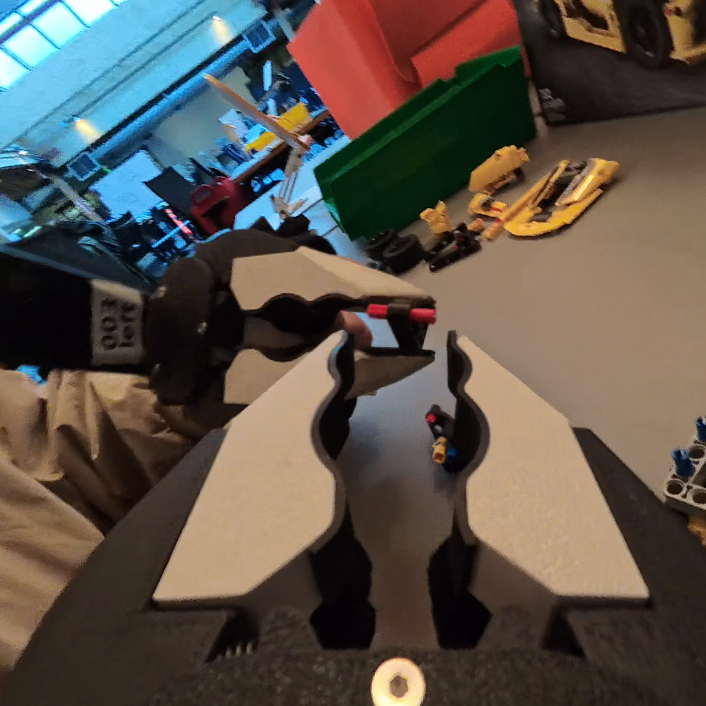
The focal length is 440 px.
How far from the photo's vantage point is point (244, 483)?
83 mm

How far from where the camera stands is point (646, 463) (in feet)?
0.580

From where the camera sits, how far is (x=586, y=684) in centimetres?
4.4

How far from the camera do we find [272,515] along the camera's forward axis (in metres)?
0.075

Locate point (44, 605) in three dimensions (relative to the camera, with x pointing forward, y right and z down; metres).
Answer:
(0.297, -0.192, 0.163)

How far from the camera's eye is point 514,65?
0.526 meters

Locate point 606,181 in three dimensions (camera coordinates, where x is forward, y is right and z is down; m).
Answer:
(0.370, 0.223, -0.147)

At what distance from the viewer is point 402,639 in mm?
186

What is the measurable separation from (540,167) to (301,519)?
1.742ft

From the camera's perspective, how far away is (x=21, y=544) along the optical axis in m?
0.312

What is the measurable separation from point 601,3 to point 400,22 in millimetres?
349

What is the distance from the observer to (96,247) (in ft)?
9.986

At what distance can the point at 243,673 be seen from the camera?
50mm

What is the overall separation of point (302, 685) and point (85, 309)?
209 mm

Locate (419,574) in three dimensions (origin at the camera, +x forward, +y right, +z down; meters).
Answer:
(0.204, 0.034, 0.108)

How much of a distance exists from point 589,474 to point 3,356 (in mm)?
206

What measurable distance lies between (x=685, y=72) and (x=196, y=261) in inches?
17.73
